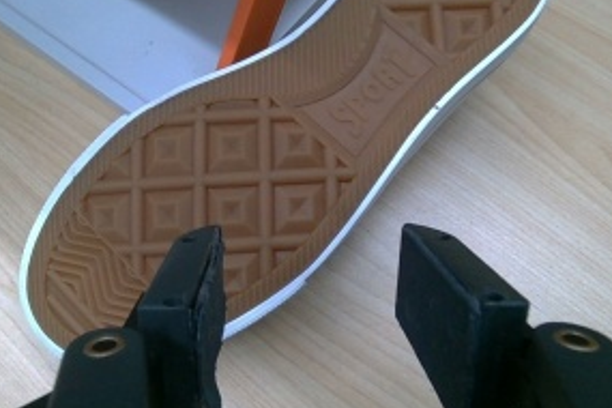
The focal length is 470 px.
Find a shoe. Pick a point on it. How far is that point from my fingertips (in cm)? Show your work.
Where the fingertips would meet: at (311, 254), depth ≈ 11.2 cm
Shoe: at (267, 151), depth ≈ 17.3 cm
Ahead = object depth − fingertip depth = 17.3 − 11.2 = 6.1 cm
Right of the fingertips ≈ -1.1 cm
Down from the fingertips ≈ -3.5 cm
Distance = √(ahead² + right² + down²) = √(6.1² + (-1.1)² + (-3.5)²) = 7.1 cm
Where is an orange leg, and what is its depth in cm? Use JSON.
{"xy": [267, 13], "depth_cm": 21.4}
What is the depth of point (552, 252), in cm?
21.7
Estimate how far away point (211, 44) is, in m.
0.243
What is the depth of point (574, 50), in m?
0.254
